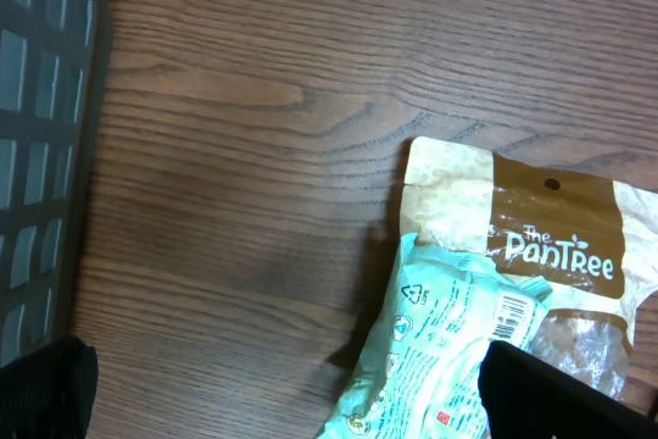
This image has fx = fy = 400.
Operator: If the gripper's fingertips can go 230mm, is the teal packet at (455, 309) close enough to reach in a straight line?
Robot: Yes
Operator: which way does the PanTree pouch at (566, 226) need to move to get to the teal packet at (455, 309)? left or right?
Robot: Left
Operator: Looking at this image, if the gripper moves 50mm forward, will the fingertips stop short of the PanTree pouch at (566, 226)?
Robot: Yes
